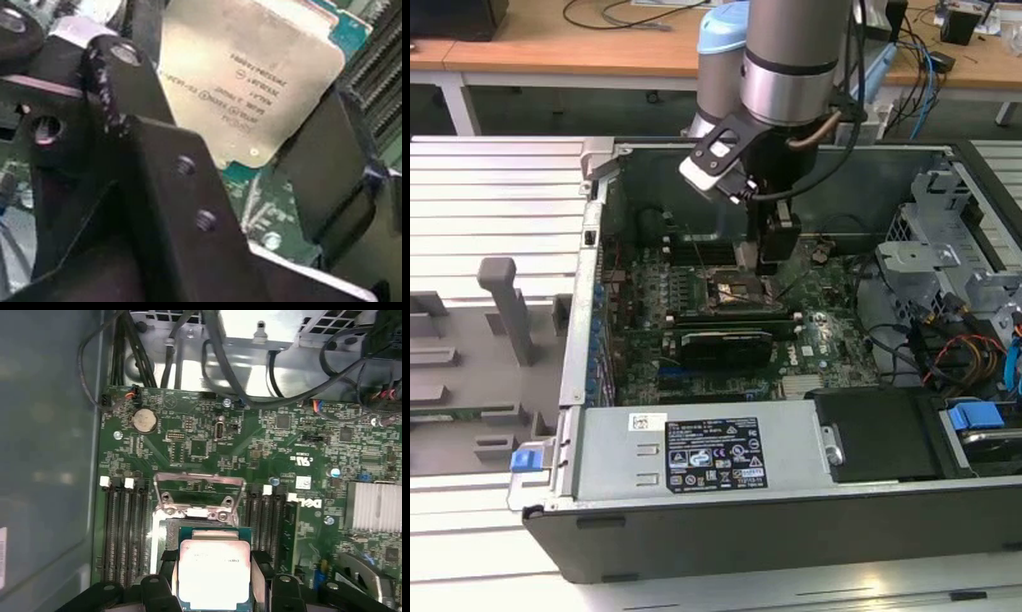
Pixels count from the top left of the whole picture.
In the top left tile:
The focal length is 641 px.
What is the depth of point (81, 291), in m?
0.069
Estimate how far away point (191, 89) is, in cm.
14.7
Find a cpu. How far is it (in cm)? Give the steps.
Location: (262, 62)
Endpoints: (163, 17), (314, 107)
Apparent size = √((314 - 163)² + (107 - 17)²) = 176 px
Physical size ≈ 4.1 cm
Distance from the camera = focal length · physical size / apparent size = 641 · 4.1 / 176 = 14.9 cm
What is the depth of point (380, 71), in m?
0.229
